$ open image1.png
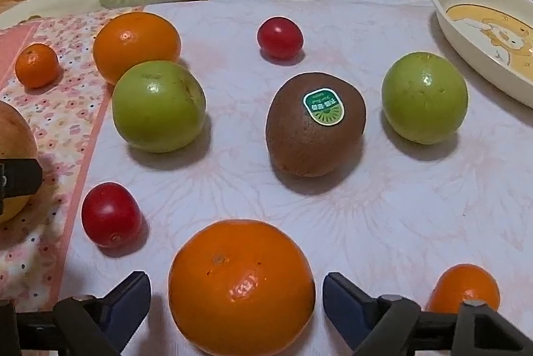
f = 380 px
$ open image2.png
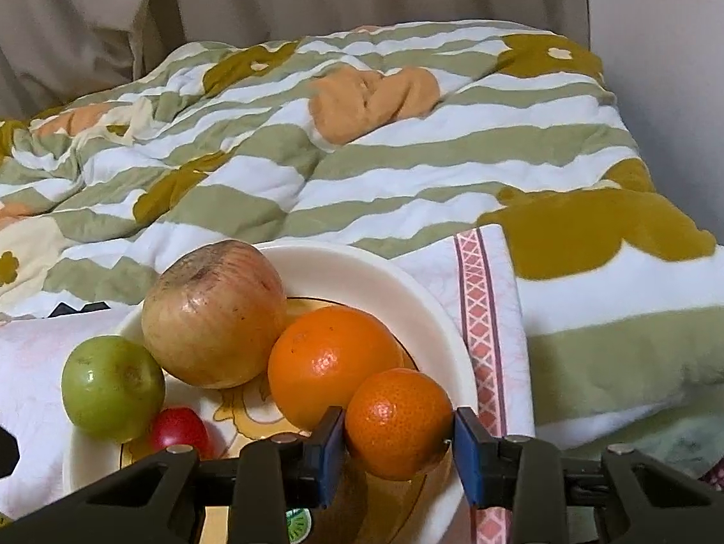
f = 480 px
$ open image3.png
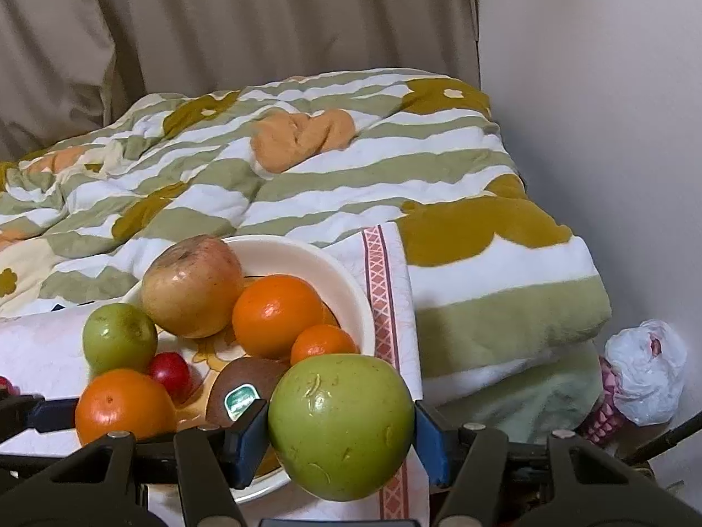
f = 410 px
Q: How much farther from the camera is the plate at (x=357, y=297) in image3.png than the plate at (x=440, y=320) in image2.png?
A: 0.046 metres
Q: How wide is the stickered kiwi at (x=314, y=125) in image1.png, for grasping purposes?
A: 0.051 metres
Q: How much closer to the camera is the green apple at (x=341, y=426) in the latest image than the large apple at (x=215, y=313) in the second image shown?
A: 0.079 metres
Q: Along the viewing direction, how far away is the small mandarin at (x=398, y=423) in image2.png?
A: 0.122 metres
